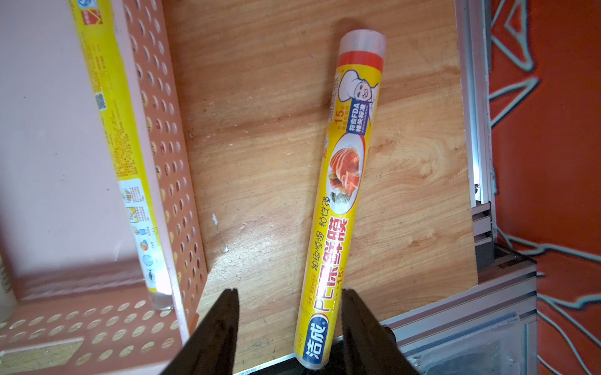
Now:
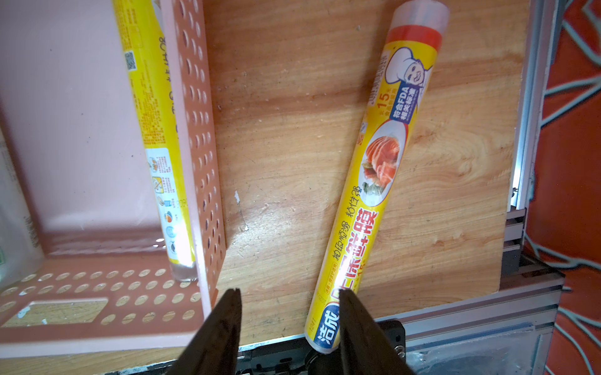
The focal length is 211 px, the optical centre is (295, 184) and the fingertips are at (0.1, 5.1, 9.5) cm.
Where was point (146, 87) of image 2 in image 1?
[117, 124]
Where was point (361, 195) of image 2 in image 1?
[330, 205]
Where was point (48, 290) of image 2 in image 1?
[20, 337]
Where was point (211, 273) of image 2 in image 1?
[189, 297]
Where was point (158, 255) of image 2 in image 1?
[138, 287]
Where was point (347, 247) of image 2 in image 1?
[324, 257]
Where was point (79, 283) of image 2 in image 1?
[54, 326]
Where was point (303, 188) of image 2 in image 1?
[279, 204]
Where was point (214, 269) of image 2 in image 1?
[193, 293]
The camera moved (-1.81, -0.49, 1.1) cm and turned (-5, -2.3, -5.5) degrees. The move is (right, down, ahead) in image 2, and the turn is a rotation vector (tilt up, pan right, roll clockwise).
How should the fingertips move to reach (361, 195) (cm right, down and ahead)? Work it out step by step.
Match in image 1: (330, 205)
Lens distortion: small
Without the rotation = (330, 205) rotated by (5, 2.3, 5.5) degrees = (337, 190)
Disparity in x = 337 - 361 = -24 px
Pixels from centre = 337 - 295 = 42 px
Depth = (focal length · move right - pixels from centre · move ahead) / disparity = (211 · (-1.81) - 42 · 1.1) / (-24) = (-381.91 - 46.2) / (-24) = -428.11 / (-24) = 17.8 cm
Right of the camera = (x - centre x) · depth / focal length = (361 - 295) · 17.8 / 211 = 5.6 cm
Down from the camera = (y - centre y) · depth / focal length = (195 - 184) · 17.8 / 211 = 0.9 cm
From the fingertips = (right, down, depth) - fingertips = (5.6, 0.9, 17.8) - (0.1, 5.1, 9.5) = (5.5, -4.2, 8.3) cm
Would closing now pinch that exact spot? no
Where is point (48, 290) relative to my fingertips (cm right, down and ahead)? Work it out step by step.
Match in image 1: (20, 337)
Lens distortion: small
Without the rotation = (20, 337) rotated by (5, 2.3, 5.5) degrees = (43, 281)
Disparity in y = 281 - 290 = -9 px, too small to triangulate
Depth ≈ 17.9 cm
Right of the camera ≈ -21.0 cm
Down from the camera ≈ 8.5 cm
From the fingertips = (right, down, depth) - fingertips = (-21.0, 8.5, 17.9) - (0.1, 5.1, 9.5) = (-21.1, 3.4, 8.4) cm
Would closing now pinch that exact spot? no
